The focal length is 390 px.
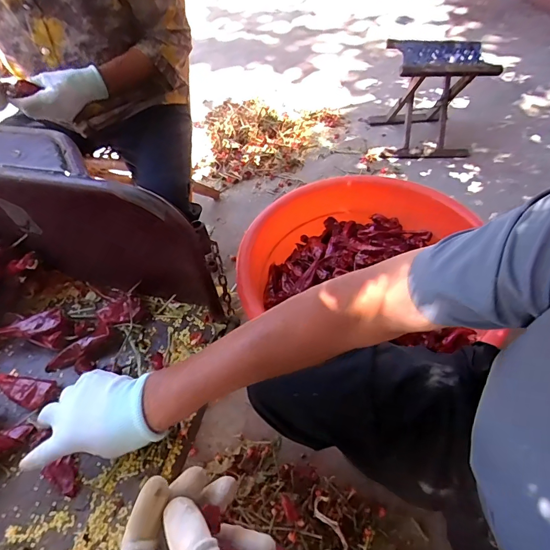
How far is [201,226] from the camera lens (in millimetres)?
455

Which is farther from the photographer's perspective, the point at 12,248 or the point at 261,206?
the point at 261,206

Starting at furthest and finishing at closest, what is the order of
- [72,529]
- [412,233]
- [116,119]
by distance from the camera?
[412,233] → [116,119] → [72,529]

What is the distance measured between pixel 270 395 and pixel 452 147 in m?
1.247

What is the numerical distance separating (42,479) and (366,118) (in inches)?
61.17

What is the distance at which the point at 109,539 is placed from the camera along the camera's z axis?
0.404 m

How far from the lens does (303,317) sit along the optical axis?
37.4 cm

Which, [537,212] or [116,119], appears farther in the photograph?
[116,119]

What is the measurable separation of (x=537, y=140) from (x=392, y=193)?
29.96 inches

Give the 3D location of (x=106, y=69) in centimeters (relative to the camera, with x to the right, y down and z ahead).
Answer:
(-32.2, -39.4, 75.3)

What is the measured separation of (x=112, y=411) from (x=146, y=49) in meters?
0.676

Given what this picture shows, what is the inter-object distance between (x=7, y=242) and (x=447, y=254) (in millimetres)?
606

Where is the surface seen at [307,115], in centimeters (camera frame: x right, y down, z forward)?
(13.7, -66.6, 162.6)

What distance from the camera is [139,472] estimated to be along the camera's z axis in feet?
1.444

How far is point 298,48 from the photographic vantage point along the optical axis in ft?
6.632

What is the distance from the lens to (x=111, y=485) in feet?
1.431

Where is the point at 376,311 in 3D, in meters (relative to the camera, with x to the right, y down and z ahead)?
(0.091, 0.032, 0.347)

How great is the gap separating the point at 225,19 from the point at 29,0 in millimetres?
1932

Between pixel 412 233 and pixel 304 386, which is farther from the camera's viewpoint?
pixel 412 233

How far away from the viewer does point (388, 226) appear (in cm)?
102.4

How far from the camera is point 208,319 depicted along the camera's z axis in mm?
558

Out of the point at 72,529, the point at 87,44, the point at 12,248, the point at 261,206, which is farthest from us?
the point at 261,206

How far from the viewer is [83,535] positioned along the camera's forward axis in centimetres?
41.0
